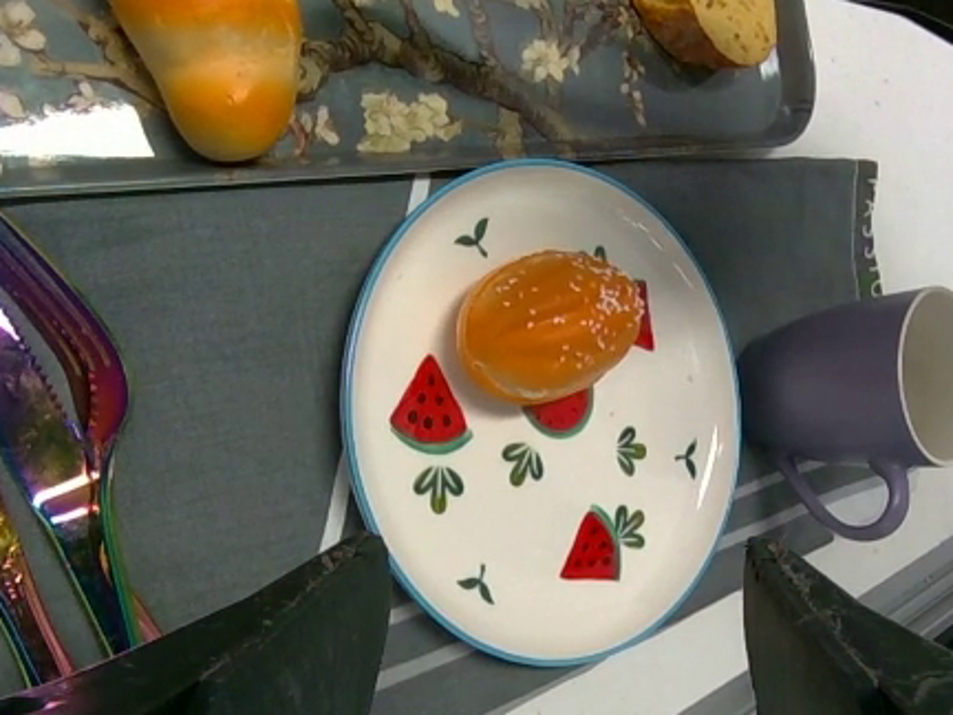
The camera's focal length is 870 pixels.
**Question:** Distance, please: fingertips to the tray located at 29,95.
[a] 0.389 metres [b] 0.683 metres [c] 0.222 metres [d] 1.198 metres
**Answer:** [c] 0.222 metres

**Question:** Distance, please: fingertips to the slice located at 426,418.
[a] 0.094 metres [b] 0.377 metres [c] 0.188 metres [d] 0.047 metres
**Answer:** [c] 0.188 metres

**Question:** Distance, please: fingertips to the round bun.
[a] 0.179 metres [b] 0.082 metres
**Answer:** [a] 0.179 metres

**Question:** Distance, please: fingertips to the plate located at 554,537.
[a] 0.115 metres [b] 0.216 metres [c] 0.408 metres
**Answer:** [b] 0.216 metres

